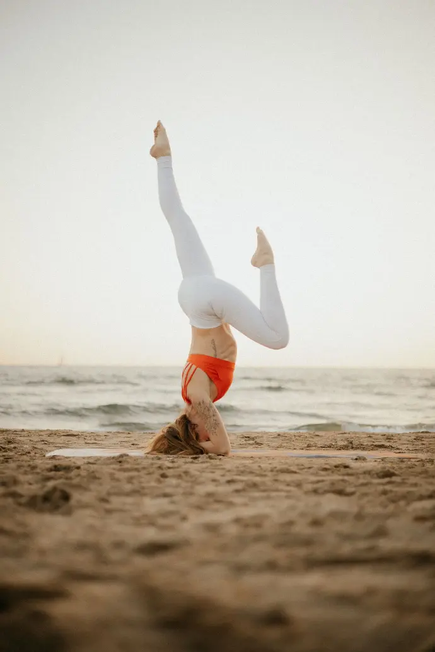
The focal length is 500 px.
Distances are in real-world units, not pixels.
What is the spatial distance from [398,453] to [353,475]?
5.39ft

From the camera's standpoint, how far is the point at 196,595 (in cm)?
97

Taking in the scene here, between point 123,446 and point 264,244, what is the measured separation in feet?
7.54

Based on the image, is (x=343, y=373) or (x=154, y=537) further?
(x=343, y=373)

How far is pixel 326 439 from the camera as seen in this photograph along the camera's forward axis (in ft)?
20.1

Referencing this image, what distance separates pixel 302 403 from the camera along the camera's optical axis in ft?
54.9

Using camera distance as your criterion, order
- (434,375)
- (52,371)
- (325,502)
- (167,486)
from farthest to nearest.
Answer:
(434,375) → (52,371) → (167,486) → (325,502)

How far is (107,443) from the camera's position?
17.2ft

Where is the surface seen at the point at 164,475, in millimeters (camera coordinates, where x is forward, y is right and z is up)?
(2184, -231, -658)

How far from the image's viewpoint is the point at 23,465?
2379mm

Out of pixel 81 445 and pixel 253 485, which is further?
pixel 81 445

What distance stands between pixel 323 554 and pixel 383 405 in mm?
16447

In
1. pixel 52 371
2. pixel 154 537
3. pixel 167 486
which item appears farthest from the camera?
pixel 52 371

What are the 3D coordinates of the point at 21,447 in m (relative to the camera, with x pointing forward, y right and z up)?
(4.37, -1.72, -1.07)

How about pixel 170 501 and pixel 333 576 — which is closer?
pixel 333 576

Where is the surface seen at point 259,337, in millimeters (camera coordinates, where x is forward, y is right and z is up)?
(3480, 293, -79)

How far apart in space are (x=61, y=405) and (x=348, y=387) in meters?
15.6

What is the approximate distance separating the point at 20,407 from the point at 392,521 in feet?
42.9

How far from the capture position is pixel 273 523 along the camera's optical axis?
140 centimetres

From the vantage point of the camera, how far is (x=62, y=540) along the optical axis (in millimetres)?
1277

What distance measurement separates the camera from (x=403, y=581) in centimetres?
105

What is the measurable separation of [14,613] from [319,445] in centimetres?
443

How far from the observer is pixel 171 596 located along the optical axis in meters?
0.96
